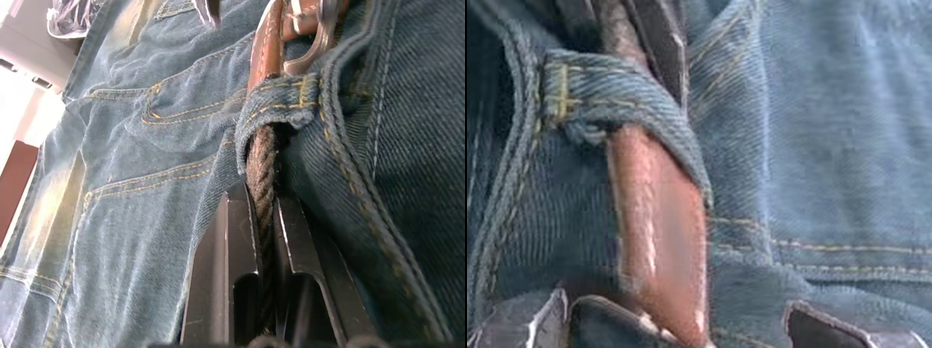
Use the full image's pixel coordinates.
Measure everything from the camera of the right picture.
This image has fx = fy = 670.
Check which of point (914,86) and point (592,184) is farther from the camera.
point (914,86)
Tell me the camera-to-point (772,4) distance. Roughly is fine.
0.21 meters
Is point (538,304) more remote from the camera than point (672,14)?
no
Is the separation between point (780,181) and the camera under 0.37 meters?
yes
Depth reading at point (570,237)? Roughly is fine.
0.12 meters
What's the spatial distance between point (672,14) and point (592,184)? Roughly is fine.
0.04 meters
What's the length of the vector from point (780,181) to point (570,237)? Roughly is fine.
0.07 meters
